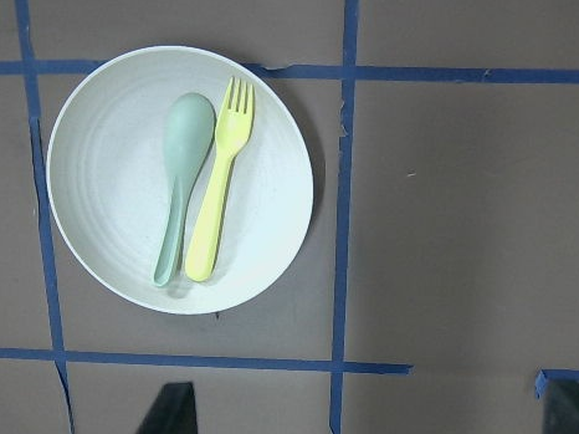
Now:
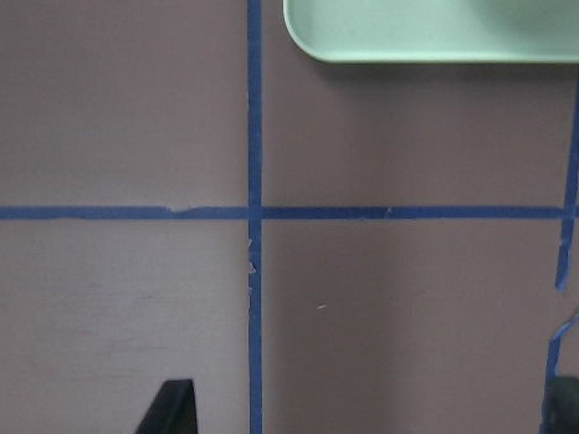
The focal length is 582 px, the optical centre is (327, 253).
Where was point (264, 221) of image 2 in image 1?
[357, 82]
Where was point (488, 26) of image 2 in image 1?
out of view
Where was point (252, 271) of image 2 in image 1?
[344, 134]
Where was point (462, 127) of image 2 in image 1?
out of view
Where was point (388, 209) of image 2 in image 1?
[485, 72]
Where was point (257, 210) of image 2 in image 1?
[351, 70]
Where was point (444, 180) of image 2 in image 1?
[547, 42]
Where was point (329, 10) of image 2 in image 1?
out of view
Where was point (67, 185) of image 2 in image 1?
[168, 41]
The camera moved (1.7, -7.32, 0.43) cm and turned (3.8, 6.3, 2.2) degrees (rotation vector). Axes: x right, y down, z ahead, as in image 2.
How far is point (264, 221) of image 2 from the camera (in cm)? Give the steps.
In image 1: (357, 82)
Lens distortion: small
Corrected for the turn = (357, 82) rotated by (-3.8, -6.3, -2.2) degrees = (287, 123)
Disparity in y = 123 - 221 = -98 px
Pixels from centre = 123 - 253 = -130 px
Depth = (focal length * move down - pixels from centre * move ahead) / disparity = (582 * (-7.32) - (-130) * 0.43) / (-98) = (-4260.24 - (-55.9)) / (-98) = -4204.34 / (-98) = 42.9 cm
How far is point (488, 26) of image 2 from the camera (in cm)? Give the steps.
In image 1: out of view, so can't triangulate
Depth: about 41.2 cm
